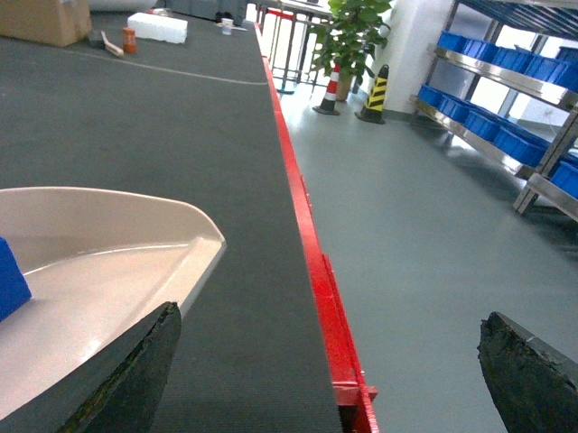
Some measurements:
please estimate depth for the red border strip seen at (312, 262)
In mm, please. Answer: 538
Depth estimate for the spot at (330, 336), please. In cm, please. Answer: 42.5
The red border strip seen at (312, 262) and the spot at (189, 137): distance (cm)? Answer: 48.8
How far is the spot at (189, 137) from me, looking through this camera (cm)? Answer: 84.5
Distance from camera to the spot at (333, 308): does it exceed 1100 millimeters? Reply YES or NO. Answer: NO
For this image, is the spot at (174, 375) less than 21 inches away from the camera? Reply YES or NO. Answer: YES
